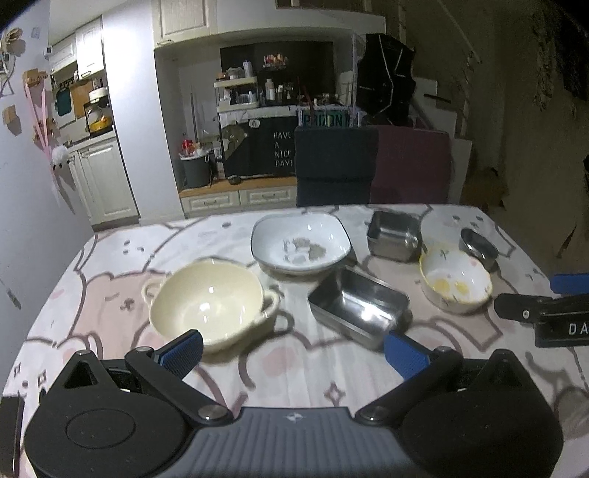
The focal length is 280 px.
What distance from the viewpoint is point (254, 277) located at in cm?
43.6

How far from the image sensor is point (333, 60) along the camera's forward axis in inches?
71.98

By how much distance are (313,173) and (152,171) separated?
144.3cm

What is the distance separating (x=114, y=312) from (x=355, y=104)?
1996 mm

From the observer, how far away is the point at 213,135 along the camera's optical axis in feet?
7.021

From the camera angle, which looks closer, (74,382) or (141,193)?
(74,382)

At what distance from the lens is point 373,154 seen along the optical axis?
1177mm

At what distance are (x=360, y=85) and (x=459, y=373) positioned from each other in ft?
6.892

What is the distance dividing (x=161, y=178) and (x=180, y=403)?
7.598 ft

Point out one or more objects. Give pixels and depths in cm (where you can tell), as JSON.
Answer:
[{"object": "small steel bowl", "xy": [478, 246], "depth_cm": 52.9}, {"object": "maroon chair", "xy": [412, 165], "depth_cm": 189.0}, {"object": "cream two-handled bowl", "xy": [210, 305], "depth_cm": 45.8}, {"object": "phone", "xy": [9, 423]}, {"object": "dark blue chair", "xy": [333, 165], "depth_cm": 122.4}, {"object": "square steel container", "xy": [394, 235], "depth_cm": 60.3}]

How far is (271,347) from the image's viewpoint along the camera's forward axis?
1.280 ft

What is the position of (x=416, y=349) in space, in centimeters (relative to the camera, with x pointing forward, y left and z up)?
(10.6, -5.2, -3.4)

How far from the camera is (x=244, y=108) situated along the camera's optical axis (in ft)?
5.943

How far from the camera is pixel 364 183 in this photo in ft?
4.217

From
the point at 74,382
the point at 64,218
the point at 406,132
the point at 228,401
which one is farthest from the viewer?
the point at 406,132

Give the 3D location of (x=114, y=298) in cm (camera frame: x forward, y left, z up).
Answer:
(47.1, 36.2, -5.9)

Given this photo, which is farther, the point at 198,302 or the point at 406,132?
the point at 406,132

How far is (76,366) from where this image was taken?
0.231 ft
